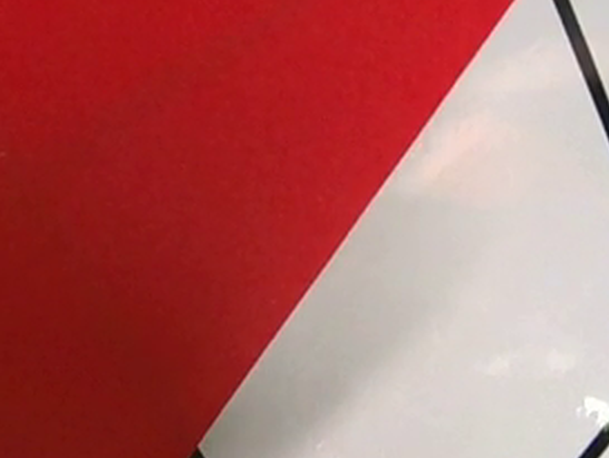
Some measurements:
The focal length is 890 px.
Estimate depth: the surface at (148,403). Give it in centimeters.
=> 11.4 cm.
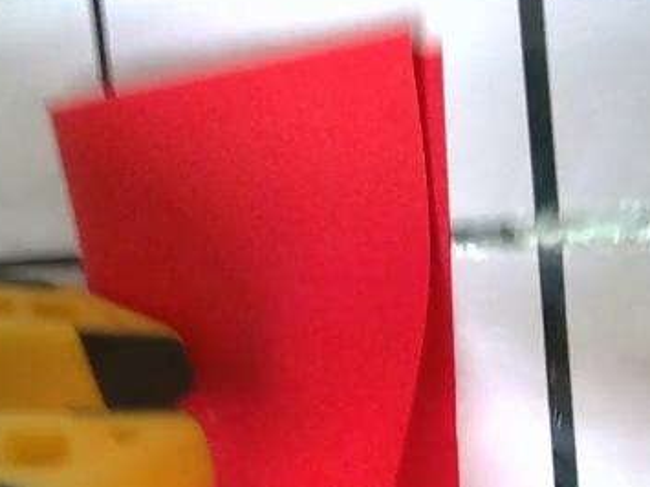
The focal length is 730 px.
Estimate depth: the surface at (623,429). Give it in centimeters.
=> 11.0 cm.
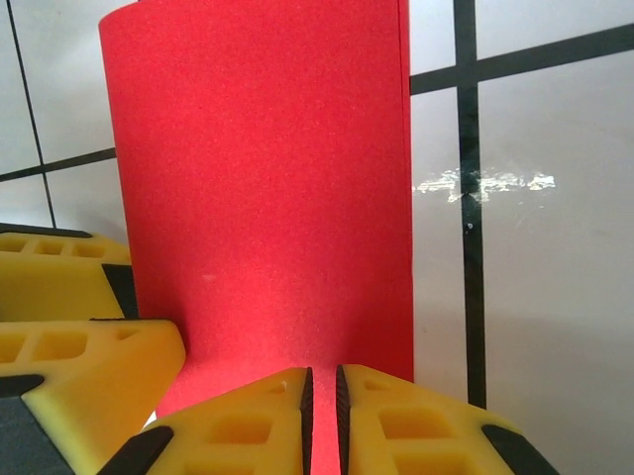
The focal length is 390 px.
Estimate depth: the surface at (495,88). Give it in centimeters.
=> 7.3 cm.
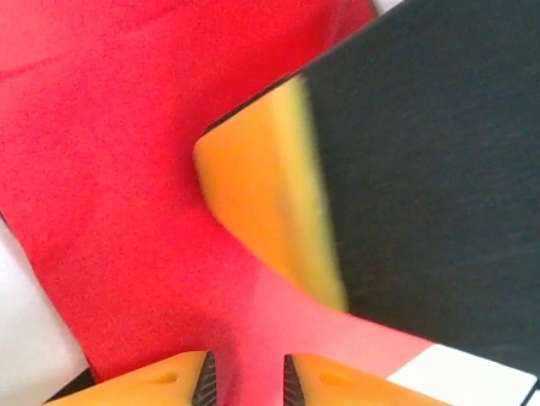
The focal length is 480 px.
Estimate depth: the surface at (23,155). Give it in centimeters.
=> 8.2 cm.
